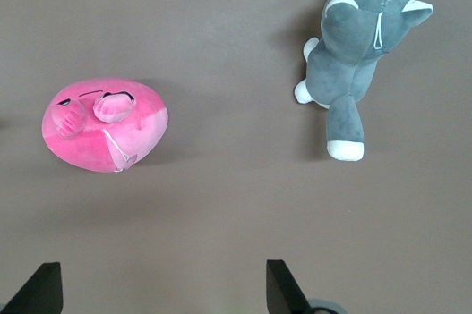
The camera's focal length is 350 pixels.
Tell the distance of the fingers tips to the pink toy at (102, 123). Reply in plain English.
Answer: From the end effector fingertips to the pink toy at (102, 123) it is 32.2 cm.
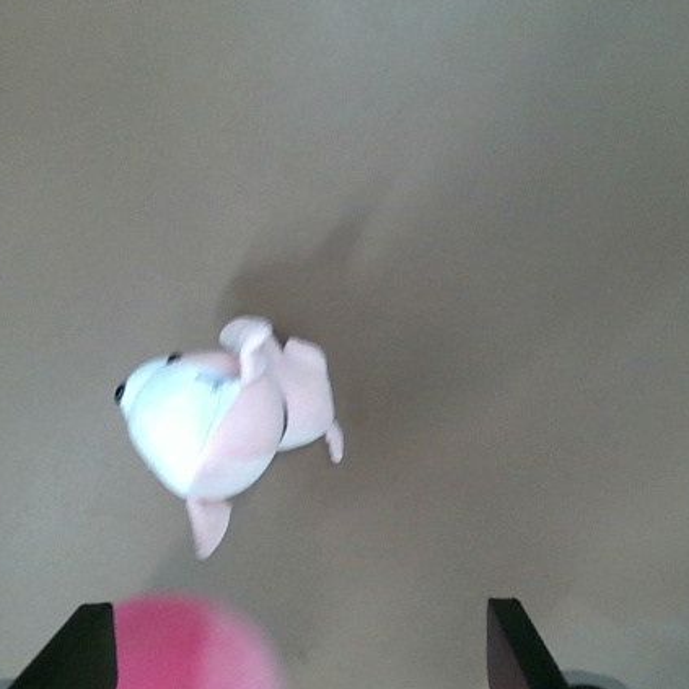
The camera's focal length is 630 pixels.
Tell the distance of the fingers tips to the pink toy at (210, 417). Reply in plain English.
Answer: From the end effector fingertips to the pink toy at (210, 417) it is 25.1 cm.
